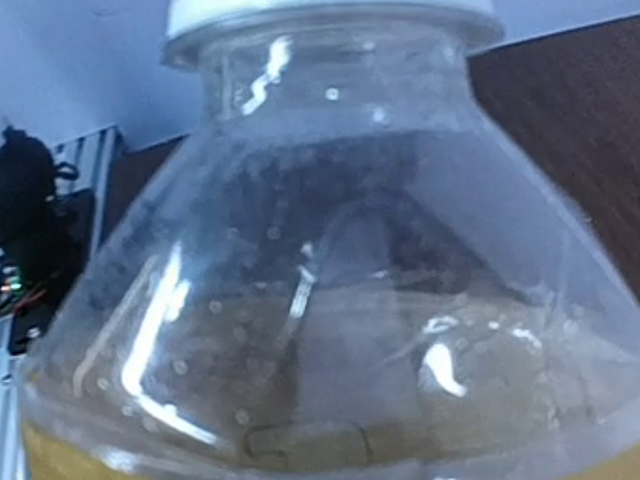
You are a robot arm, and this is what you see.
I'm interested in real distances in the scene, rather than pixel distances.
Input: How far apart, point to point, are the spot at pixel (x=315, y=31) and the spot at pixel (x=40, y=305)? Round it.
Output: About 54 cm
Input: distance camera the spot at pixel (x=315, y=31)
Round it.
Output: About 6 cm
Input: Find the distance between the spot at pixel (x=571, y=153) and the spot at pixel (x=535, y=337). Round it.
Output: About 52 cm
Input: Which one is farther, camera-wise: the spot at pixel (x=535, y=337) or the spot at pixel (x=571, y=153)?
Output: The spot at pixel (x=571, y=153)
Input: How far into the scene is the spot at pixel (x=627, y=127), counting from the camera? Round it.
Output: About 53 cm
